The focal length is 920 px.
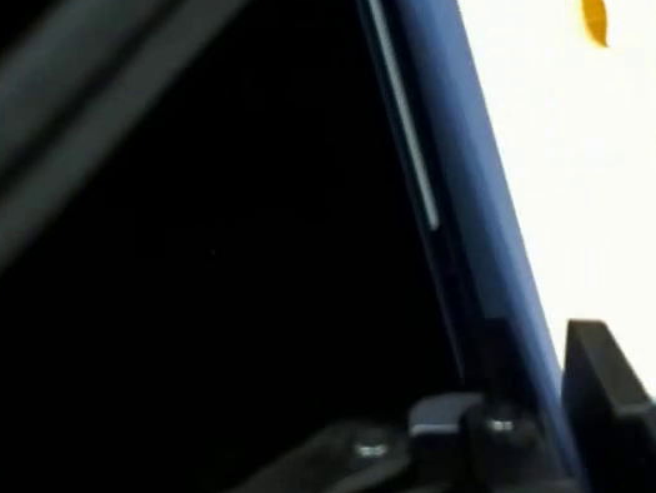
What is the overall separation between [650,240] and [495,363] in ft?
0.94

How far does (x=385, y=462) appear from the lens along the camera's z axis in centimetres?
11.4

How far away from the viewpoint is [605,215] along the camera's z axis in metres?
0.39

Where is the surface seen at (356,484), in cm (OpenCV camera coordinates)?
(0.4, 2.9, 11.0)

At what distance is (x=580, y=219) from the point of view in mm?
373

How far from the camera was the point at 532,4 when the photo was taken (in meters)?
0.37

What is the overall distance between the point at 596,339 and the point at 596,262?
0.23 meters

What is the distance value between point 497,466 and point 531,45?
0.919 feet

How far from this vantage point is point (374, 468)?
0.11m

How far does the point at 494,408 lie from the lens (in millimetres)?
129

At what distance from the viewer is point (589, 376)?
151mm

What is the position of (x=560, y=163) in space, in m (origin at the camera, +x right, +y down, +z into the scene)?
(0.094, -0.034, 0.368)

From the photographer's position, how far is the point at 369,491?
110 millimetres

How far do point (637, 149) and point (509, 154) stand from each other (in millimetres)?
100

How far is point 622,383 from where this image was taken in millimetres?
140

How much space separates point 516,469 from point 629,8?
36.0 centimetres

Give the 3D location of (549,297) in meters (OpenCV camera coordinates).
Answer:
(0.086, 0.020, 0.352)

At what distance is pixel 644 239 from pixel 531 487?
32.8cm
